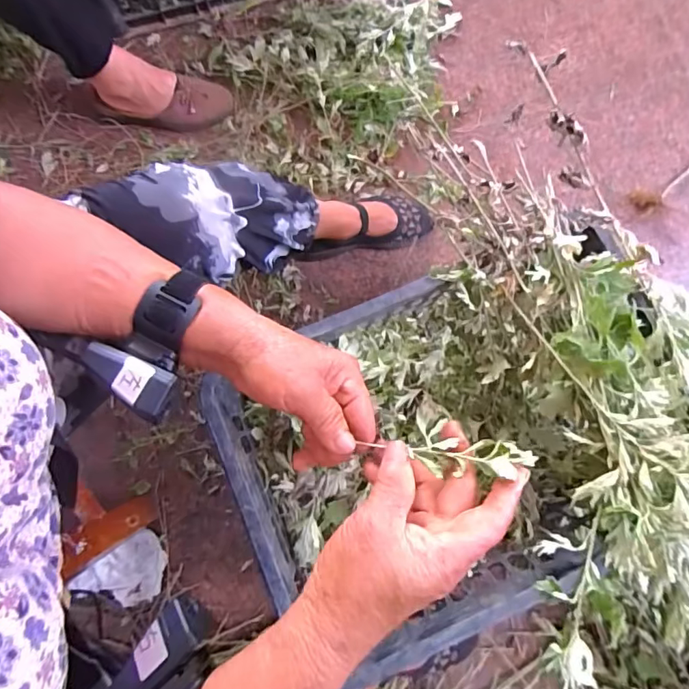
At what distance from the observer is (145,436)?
2.544 feet

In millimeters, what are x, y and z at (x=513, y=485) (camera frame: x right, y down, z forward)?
(100, 81, 295)

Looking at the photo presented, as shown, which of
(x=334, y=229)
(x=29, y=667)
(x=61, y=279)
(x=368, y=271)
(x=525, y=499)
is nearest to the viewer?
(x=29, y=667)

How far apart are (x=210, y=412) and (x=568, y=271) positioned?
41.2cm

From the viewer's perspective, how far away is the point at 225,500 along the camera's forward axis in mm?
770

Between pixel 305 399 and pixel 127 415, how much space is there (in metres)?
0.592

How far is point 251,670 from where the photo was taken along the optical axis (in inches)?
10.78

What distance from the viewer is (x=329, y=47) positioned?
83.0 centimetres

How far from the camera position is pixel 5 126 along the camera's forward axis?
0.852 m

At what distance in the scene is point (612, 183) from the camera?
0.823 m

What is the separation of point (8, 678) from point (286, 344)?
21.4cm

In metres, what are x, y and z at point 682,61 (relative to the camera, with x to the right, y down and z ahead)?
(0.644, -0.542, 0.864)

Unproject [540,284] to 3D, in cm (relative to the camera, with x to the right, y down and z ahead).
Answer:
(20.8, -6.7, 50.9)

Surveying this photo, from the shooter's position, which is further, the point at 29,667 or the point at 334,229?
the point at 334,229

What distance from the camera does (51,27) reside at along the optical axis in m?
0.656

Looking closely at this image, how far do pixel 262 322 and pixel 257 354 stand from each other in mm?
25

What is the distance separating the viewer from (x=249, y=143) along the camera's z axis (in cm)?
83.0

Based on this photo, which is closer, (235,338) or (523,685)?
(235,338)

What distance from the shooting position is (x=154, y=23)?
0.863 m

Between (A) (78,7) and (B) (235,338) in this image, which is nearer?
(B) (235,338)

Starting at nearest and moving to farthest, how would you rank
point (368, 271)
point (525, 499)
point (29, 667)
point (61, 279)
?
point (29, 667), point (61, 279), point (525, 499), point (368, 271)

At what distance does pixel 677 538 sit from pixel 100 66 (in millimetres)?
964

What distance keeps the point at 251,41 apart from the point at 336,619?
3.099 ft
